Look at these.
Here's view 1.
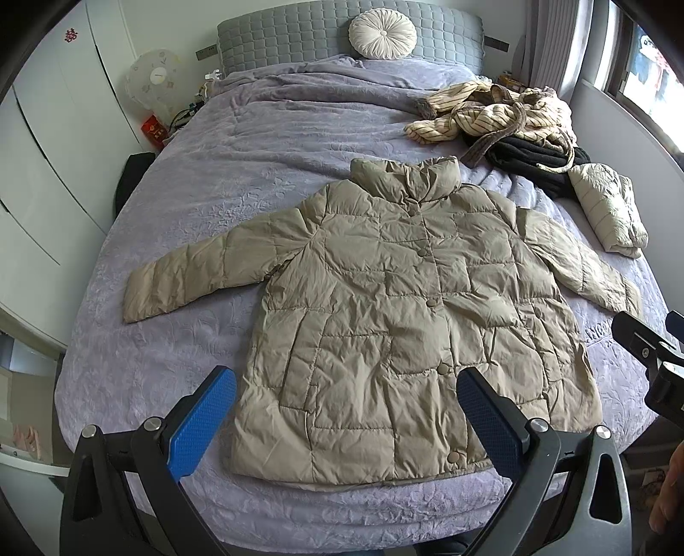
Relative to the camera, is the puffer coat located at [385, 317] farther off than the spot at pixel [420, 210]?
No.
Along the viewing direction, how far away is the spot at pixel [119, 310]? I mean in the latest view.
I'd estimate 44.3 centimeters.
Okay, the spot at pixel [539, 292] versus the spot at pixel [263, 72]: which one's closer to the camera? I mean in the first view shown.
Closer: the spot at pixel [539, 292]
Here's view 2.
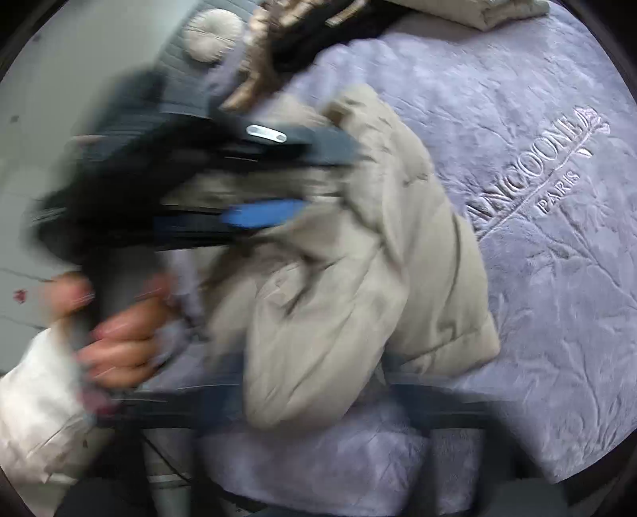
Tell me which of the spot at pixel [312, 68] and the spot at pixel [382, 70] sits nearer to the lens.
The spot at pixel [382, 70] is nearer the lens.
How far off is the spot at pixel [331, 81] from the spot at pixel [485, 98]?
About 26.3 centimeters.
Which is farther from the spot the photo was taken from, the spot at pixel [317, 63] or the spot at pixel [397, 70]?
Looks like the spot at pixel [317, 63].
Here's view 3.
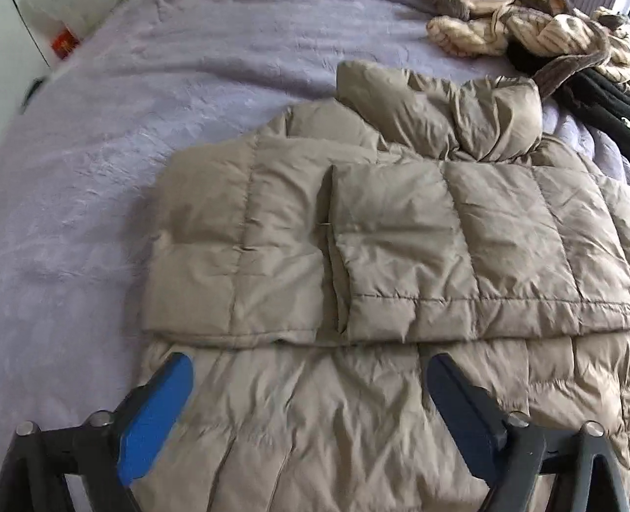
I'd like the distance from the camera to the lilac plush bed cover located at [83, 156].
Somewhere near 32.6 centimeters.
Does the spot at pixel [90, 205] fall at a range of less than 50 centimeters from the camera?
Yes.
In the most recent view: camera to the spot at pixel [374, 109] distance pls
It's roughly 25.8 centimeters from the lens.
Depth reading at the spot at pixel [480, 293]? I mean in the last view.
17.8 centimeters or so.
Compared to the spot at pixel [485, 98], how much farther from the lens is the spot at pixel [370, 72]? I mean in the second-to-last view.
Around 11.4 centimeters, I think.
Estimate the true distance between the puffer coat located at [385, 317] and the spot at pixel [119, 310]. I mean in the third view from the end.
Close to 58.5 centimeters.
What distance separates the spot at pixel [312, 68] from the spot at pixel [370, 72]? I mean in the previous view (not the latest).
Best guess: 16.9 centimeters.
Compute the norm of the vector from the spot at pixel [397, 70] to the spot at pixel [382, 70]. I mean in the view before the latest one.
~2.6 centimeters
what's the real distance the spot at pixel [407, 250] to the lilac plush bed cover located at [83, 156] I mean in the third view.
About 43.7 centimeters apart.
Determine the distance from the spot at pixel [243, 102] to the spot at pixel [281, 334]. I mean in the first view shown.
Close to 119.9 centimeters.
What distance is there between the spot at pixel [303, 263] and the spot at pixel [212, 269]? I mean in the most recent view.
It comes to 6.4 centimeters.
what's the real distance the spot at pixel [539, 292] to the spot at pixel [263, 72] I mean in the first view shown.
Straight line: 151.0 centimeters.
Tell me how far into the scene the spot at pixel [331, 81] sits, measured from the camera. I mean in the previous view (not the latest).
I'd say 30.7 centimeters.
